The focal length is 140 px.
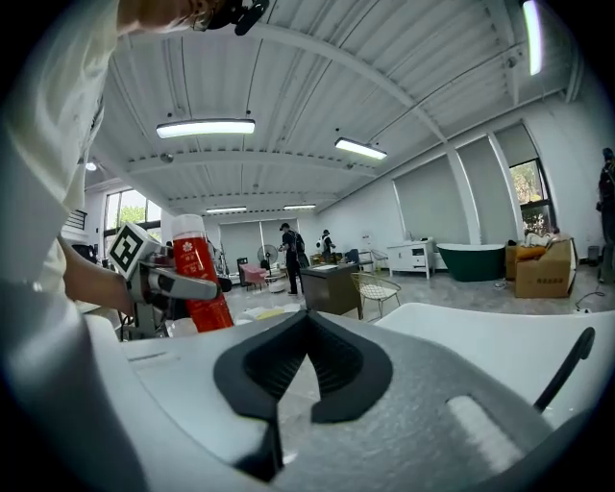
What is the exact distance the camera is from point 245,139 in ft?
5.90

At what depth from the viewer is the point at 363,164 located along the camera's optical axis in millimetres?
3056

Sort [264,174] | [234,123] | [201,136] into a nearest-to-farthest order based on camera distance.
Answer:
[234,123]
[201,136]
[264,174]

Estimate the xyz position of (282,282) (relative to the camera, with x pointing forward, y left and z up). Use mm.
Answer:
(3965, 752, -1081)

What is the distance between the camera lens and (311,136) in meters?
2.02

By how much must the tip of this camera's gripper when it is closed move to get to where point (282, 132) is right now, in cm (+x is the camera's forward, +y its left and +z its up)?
(170.6, 37.3, 170.8)

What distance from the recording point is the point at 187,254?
0.18 meters

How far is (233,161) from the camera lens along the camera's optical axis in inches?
78.10

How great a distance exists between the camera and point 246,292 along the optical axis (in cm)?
397.8

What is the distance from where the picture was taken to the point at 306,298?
2117 millimetres

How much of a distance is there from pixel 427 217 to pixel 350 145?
230.5 cm

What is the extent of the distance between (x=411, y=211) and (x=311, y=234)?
13.264ft

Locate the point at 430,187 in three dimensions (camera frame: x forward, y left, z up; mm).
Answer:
(2490, -2615, 1225)

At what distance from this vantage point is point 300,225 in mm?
5217

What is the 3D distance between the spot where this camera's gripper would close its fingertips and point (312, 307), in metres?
2.03

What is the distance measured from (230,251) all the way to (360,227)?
4.51 metres

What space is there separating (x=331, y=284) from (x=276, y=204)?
4141 millimetres

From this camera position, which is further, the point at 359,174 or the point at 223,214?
the point at 223,214

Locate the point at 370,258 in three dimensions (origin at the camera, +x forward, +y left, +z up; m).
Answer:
(3.819, -1.696, -0.399)

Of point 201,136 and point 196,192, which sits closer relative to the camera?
point 201,136

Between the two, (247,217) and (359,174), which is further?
(247,217)

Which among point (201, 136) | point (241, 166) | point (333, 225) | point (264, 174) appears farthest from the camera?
point (333, 225)

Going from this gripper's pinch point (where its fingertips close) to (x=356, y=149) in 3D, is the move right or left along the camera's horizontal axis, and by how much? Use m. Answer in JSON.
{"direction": "right", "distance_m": 0.748}

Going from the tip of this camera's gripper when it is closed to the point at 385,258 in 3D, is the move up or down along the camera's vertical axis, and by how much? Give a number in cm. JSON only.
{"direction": "down", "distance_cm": 29.1}

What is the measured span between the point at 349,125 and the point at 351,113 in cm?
23.2

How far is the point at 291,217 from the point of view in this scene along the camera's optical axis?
17.785 feet

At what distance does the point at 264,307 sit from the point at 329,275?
5.910 feet
